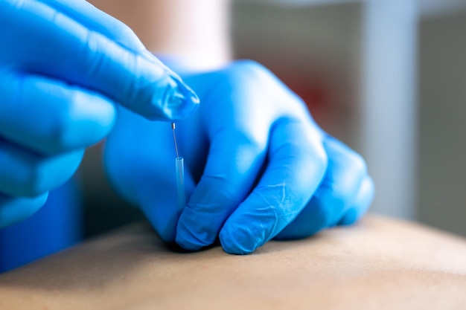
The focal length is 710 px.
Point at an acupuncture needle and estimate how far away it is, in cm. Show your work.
Position in the image: (179, 173)
Edge pixels: (174, 123), (182, 207)
Apparent span = √((182 − 174)² + (207 − 123)²) = 84 px
Physical span ≈ 2.8 cm
Distance = focal length × physical span ÷ apparent span = 710 × 2.8 ÷ 84 = 23.7 cm
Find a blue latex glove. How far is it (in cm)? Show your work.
Position in the image: (238, 166)
Edge pixels: (104, 155), (370, 178)
Apparent span = √((370 − 104)² + (178 − 155)²) = 267 px
Physical span ≈ 9.3 cm
Distance = focal length × physical span ÷ apparent span = 710 × 9.3 ÷ 267 = 24.7 cm
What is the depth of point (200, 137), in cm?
25.9
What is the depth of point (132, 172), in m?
0.258
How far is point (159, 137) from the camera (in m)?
0.256
